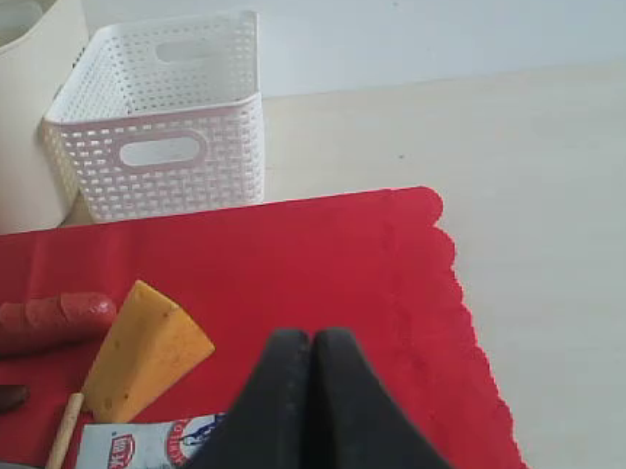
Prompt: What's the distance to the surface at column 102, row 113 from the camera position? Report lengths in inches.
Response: about 23.2 inches

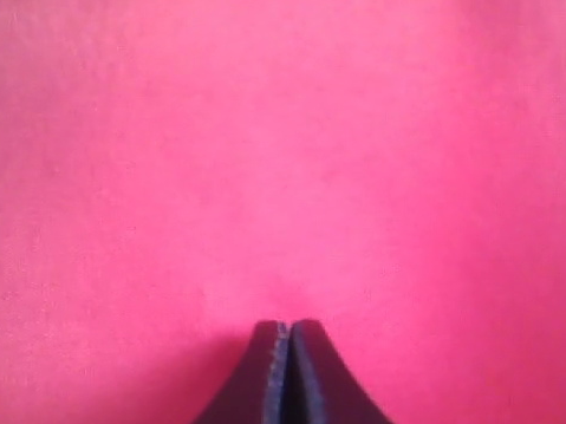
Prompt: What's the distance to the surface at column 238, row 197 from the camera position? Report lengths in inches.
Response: about 4.8 inches

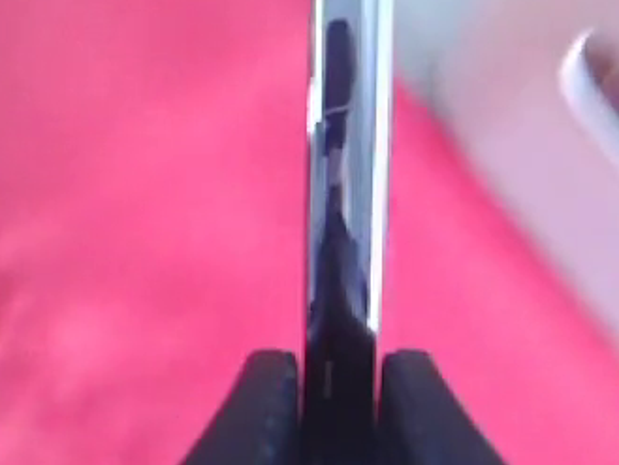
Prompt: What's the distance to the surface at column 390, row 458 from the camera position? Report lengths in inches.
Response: about 4.0 inches

